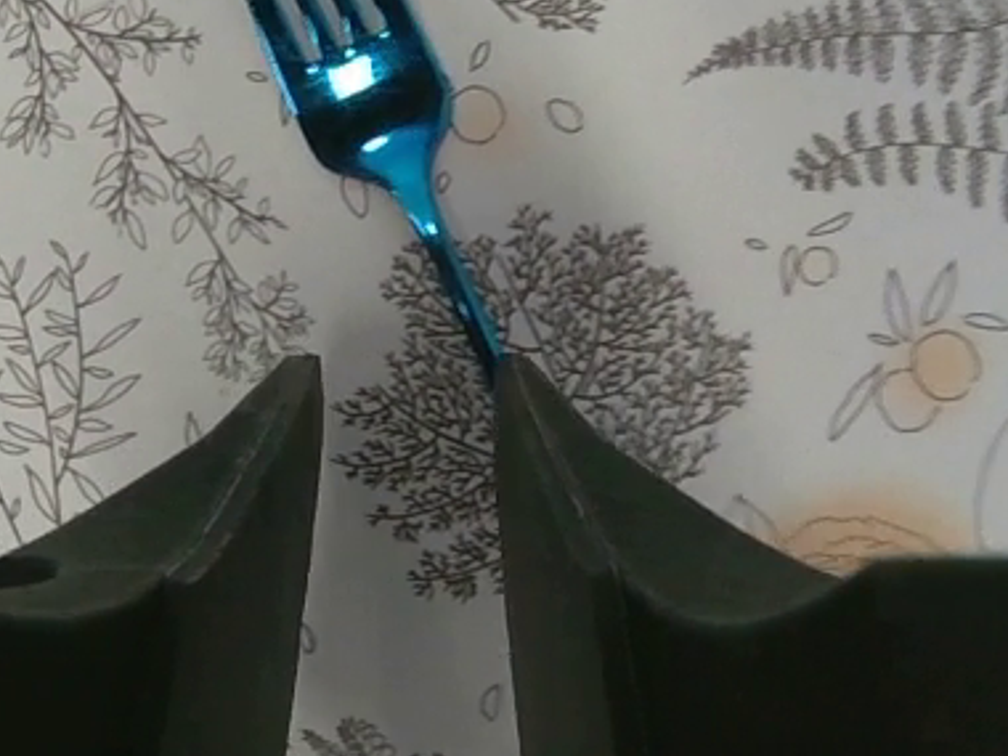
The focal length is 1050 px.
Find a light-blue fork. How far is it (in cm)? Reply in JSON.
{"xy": [370, 99], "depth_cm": 16.1}
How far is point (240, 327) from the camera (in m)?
0.163
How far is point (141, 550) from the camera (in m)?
0.080
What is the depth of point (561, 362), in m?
0.161
